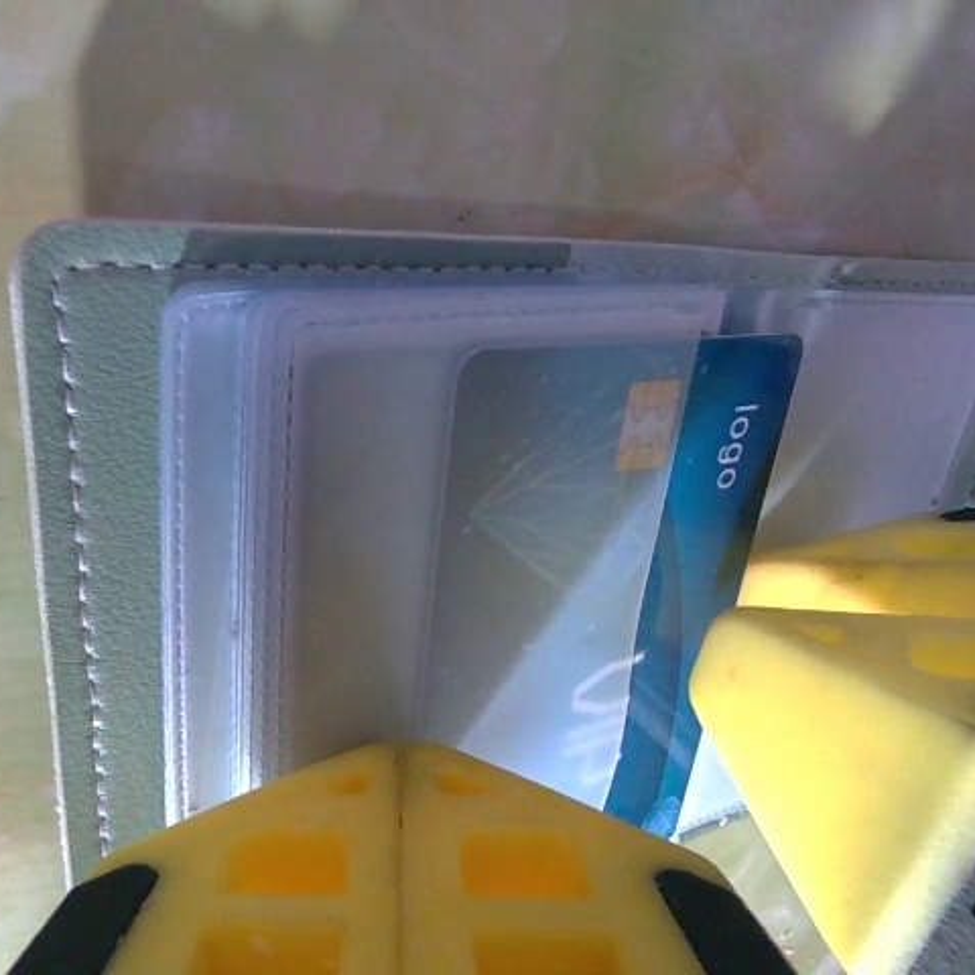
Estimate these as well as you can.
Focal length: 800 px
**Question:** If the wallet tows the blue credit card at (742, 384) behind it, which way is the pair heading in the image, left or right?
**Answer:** Left.

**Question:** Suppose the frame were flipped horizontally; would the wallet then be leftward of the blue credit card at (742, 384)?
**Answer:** No.

